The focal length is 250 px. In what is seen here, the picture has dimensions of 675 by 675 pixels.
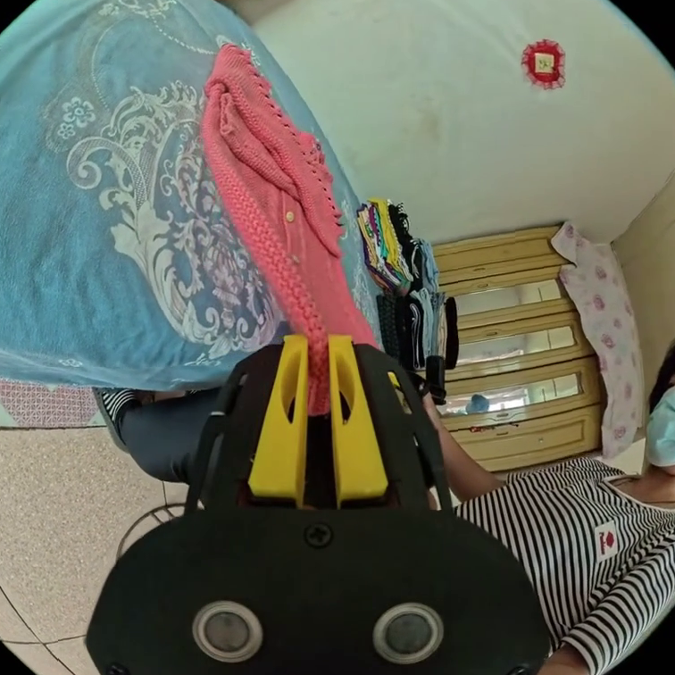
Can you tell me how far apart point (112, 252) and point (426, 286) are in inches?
64.60

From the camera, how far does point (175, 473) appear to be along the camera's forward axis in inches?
13.49

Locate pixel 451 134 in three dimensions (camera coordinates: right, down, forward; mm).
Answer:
(603, -1043, 974)

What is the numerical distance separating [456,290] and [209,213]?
2.028 metres

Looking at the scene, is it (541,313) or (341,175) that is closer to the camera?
(341,175)

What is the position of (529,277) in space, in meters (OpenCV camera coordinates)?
(1.599, -0.507, 1.718)

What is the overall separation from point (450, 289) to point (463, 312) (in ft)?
0.724

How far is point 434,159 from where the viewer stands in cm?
115.3

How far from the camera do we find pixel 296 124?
25.13 inches

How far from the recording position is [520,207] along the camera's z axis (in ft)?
5.013

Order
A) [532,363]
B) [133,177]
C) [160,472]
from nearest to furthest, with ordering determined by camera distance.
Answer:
[133,177]
[160,472]
[532,363]

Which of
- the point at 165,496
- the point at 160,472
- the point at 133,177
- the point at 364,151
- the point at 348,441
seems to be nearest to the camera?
the point at 348,441

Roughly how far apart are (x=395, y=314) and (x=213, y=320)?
3.713 ft

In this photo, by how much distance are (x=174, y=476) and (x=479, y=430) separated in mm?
2053

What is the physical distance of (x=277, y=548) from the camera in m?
0.042

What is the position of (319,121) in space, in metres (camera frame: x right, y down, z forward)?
(-0.064, -0.958, 0.874)

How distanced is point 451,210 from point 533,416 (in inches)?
67.07

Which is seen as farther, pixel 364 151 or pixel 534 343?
pixel 534 343

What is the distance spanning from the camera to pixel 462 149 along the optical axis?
106.9 centimetres

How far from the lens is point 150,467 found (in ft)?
1.178

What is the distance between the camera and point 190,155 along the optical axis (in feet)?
0.798

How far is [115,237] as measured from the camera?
0.508ft
